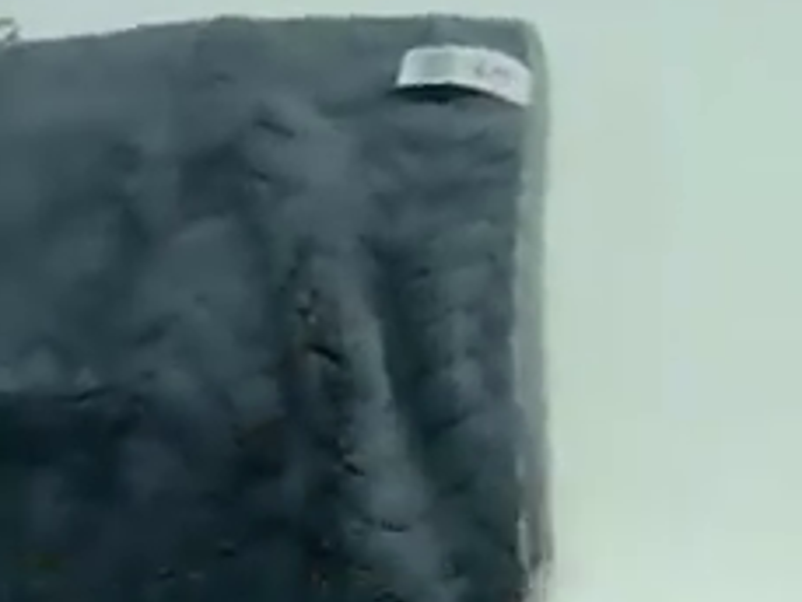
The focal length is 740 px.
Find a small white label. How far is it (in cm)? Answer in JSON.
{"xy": [495, 75], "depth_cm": 28.9}
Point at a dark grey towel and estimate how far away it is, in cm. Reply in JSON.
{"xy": [99, 358], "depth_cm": 18.1}
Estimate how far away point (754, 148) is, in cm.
26.1
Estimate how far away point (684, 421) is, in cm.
16.7
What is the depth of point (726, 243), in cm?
21.8
